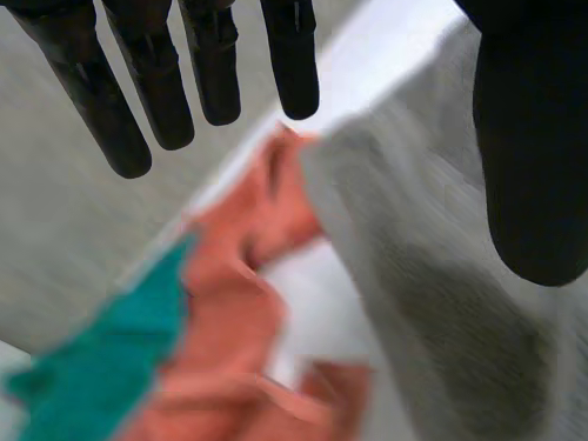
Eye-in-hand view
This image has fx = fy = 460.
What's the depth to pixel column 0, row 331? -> 60 cm
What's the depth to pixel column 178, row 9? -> 59 cm
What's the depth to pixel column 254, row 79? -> 65 cm
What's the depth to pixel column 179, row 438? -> 25 cm
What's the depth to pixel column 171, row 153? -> 63 cm
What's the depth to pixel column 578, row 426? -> 16 cm
